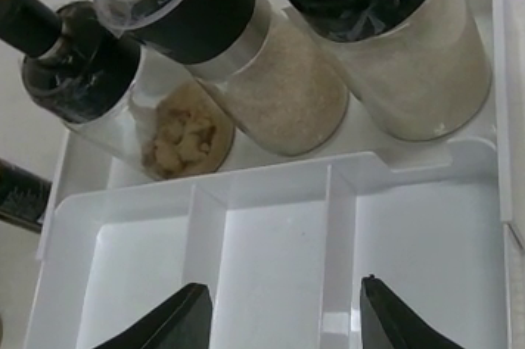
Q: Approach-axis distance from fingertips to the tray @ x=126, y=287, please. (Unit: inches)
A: 4.5
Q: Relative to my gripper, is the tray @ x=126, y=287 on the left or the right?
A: left
